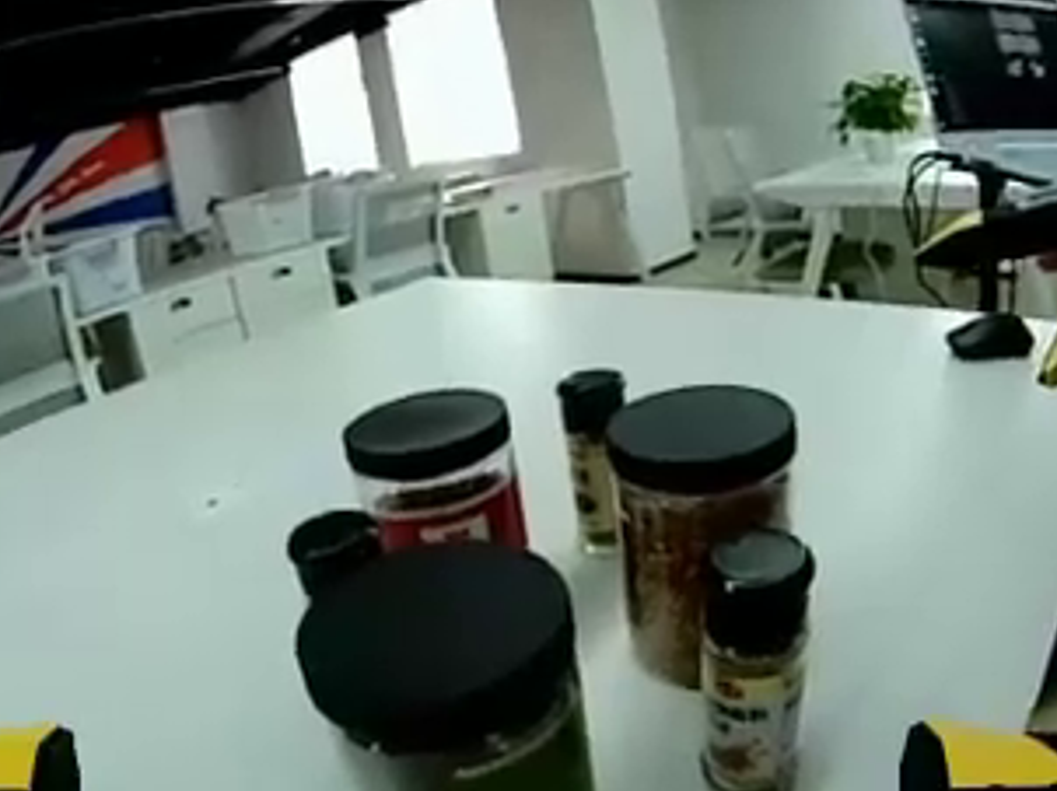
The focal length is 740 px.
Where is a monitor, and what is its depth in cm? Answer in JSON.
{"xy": [995, 54], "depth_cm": 78.9}
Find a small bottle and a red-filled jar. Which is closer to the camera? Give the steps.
Small bottle: pixel (761, 572), depth ≈ 22.2 cm
Red-filled jar: pixel (435, 467), depth ≈ 33.9 cm
Comparison: 22.2 < 33.9
Closer to the camera: small bottle
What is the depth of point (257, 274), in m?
2.570
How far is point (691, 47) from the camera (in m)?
4.925
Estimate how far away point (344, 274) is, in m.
2.880
